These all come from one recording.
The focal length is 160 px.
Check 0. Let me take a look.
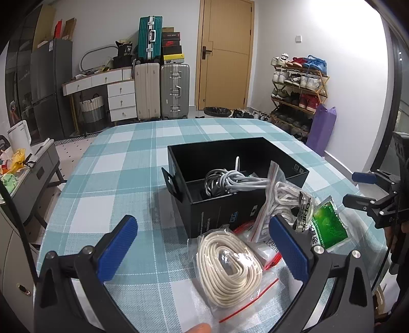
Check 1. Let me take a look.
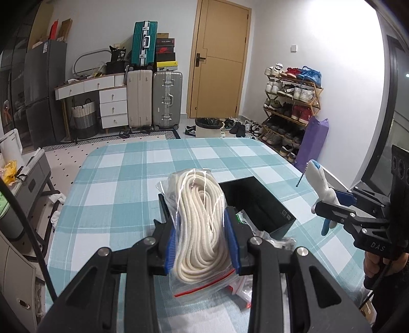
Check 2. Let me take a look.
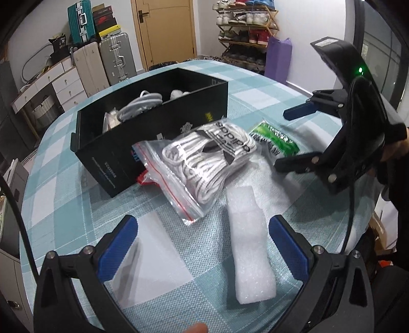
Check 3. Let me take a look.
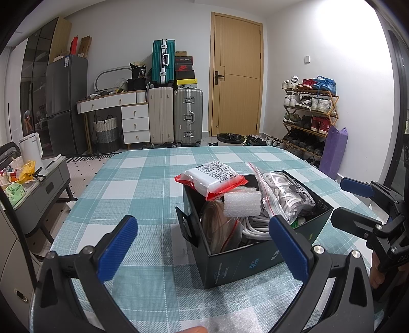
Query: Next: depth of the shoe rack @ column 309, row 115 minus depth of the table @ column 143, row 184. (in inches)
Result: The gap is 41 inches.
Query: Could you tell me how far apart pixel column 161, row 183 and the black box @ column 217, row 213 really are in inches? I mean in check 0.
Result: Close to 6 inches.
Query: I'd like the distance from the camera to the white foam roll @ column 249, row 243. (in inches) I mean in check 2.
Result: That's 4 inches.
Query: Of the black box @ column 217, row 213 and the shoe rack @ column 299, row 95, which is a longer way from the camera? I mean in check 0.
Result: The shoe rack sits farther back.
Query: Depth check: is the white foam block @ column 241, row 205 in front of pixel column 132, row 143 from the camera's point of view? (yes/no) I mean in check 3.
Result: yes
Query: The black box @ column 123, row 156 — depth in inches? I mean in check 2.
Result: The black box @ column 123, row 156 sits about 5 inches away.
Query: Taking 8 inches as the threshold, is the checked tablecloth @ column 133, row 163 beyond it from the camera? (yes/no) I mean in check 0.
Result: yes
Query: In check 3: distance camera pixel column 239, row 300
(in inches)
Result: Roughly 5 inches.
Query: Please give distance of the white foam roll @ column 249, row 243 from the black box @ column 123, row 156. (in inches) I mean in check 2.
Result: Best guess: 5 inches.
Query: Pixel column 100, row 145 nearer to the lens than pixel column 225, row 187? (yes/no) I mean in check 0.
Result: no
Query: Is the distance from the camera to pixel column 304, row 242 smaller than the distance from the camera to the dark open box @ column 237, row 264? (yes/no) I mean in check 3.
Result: yes
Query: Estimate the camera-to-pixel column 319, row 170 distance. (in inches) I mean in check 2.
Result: Its depth is about 4 inches.
